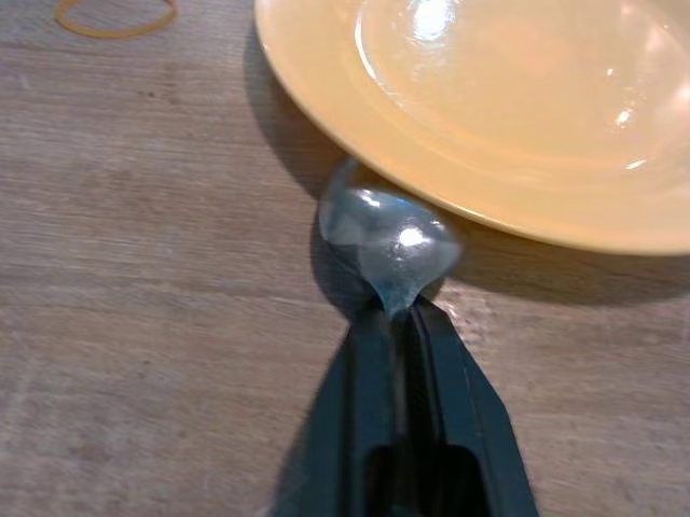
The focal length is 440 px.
the metal spoon at (x=390, y=236) distance from lens:
10 centimeters
spatial distance point (x=452, y=150) to the metal spoon at (x=390, y=236):
4 centimeters
point (x=350, y=22) distance to camera:
16 centimeters
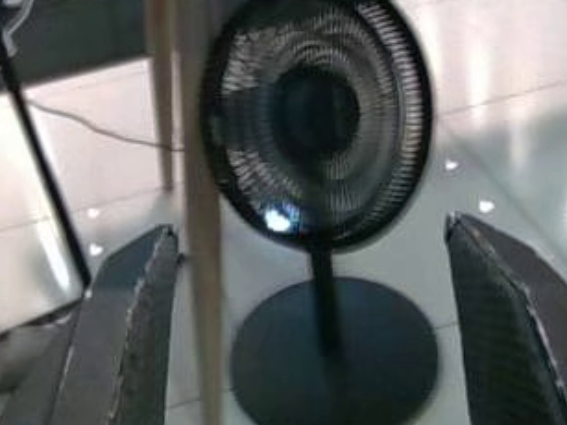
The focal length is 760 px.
point (x=211, y=218) distance from lens:
87 centimeters
spatial distance point (x=314, y=248) to point (x=211, y=218):
12 centimeters
point (x=527, y=363) distance to camera:
8 centimeters
